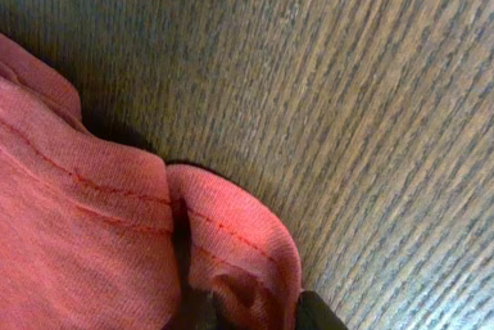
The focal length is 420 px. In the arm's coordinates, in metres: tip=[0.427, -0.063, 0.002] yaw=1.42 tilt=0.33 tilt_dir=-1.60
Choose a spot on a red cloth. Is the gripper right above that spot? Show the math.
Red cloth: pixel (35, 206)
Going straight down, the gripper lands at: (251, 311)
Offset right in the image ≈ -0.053 m
Offset up in the image ≈ 0.019 m
Image right, in the arm's axes = (cos(yaw), sin(yaw)) = (cos(1.42), sin(1.42)) = (0.150, 0.989)
Image up, in the arm's axes = (-sin(yaw), cos(yaw)) = (-0.989, 0.150)
Move = offset right · image right + offset up · image up = -0.053 · (0.150, 0.989) + 0.019 · (-0.989, 0.150) = (-0.027, -0.050) m
New position = tip + move = (0.427, -0.063) + (-0.027, -0.050) = (0.400, -0.113) m
Length of the move = √((-0.027)² + (-0.050)²) = 0.057 m
Lined up (within 0.02 m)? 0.057 ≥ 0.02, so no
